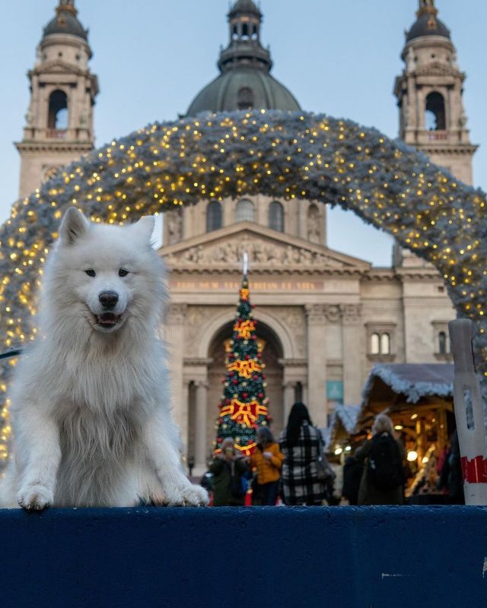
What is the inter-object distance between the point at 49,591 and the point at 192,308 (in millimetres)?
40636

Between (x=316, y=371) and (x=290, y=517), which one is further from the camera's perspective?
(x=316, y=371)

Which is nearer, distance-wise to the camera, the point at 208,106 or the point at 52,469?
the point at 52,469

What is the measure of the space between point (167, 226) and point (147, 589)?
4659 cm

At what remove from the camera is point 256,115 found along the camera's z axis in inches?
291

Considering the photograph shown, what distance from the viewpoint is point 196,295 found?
42156 millimetres

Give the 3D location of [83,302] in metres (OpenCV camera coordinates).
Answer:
(-0.50, 0.00, 2.42)

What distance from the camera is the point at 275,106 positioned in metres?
53.9

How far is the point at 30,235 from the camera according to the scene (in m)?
6.93

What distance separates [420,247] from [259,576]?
586cm

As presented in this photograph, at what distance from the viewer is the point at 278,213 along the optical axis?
48.0 m

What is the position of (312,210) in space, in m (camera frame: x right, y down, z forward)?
(4.29, -5.80, 48.03)

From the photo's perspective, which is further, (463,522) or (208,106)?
(208,106)

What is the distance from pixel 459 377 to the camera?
3.45 m

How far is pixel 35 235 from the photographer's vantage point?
6.95 m

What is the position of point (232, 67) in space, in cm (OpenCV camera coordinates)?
(-84, -1801, 5862)

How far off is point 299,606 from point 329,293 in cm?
4080

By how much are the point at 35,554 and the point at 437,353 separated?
41188mm

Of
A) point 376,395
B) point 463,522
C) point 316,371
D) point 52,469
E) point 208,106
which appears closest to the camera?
point 463,522

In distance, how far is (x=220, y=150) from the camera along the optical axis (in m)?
7.22

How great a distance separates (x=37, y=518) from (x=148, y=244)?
3.50 ft

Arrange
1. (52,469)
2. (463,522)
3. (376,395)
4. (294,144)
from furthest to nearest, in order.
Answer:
(376,395) → (294,144) → (52,469) → (463,522)

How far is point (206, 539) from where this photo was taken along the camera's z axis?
73.1 inches
